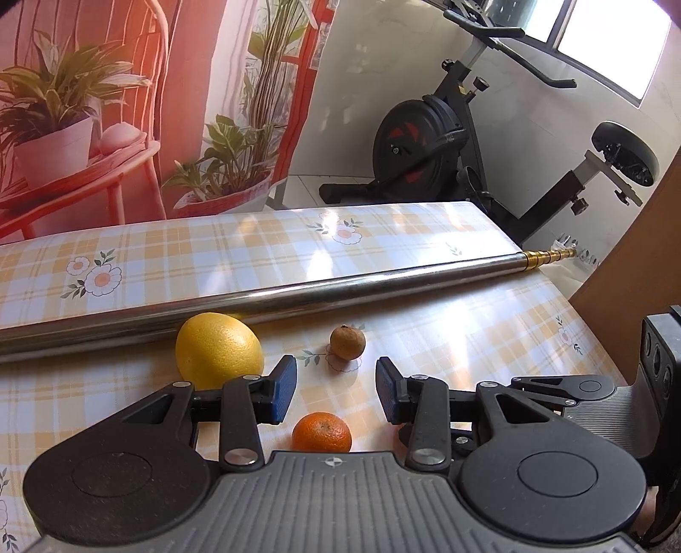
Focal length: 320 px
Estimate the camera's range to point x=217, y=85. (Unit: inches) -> around 20.7 inches
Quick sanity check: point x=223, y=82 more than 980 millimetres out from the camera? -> nope
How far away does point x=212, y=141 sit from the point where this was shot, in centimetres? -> around 62.4 centimetres
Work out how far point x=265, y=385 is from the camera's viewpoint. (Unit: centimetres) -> around 10.6 centimetres
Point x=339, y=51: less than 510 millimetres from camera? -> nope
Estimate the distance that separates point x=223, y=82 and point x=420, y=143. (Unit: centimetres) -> around 80.1 centimetres
